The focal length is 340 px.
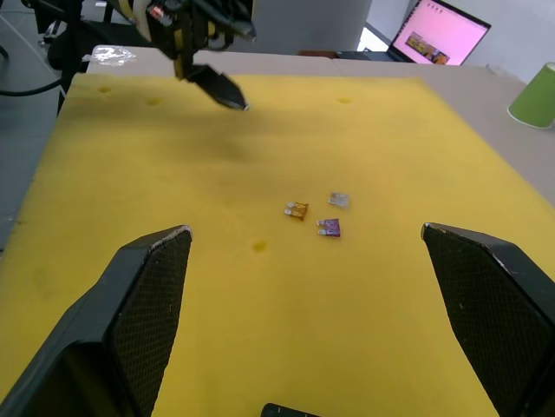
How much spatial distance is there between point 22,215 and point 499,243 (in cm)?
30.9

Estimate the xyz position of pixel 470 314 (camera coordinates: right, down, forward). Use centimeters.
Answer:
(4.5, 2.4, 7.9)

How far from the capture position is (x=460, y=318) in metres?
0.084

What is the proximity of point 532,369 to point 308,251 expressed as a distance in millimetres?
214

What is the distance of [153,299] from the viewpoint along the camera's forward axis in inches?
2.84

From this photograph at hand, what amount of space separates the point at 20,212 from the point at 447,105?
536 millimetres

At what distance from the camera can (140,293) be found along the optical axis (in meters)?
0.066

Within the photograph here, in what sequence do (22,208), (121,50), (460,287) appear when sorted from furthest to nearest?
(121,50) > (22,208) > (460,287)

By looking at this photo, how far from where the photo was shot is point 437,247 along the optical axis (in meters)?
0.096

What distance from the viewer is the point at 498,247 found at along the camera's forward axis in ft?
0.242

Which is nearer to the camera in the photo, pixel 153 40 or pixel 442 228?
pixel 442 228

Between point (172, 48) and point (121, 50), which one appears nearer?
point (172, 48)

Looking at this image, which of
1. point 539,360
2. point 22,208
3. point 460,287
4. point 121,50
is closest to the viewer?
point 539,360

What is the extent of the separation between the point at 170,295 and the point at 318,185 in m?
0.259

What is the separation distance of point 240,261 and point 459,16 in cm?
120.1

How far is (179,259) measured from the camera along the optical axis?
0.304ft

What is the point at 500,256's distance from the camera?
7.1 centimetres

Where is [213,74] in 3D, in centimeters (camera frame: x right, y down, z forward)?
(-6.3, -13.2, 33.4)

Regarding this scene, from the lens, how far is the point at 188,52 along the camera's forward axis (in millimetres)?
301

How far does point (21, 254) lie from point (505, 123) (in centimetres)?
63.4

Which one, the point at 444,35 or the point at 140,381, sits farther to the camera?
the point at 444,35

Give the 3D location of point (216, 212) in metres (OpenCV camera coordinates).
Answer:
(-0.052, 0.003, 0.288)

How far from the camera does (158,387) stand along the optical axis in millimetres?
75
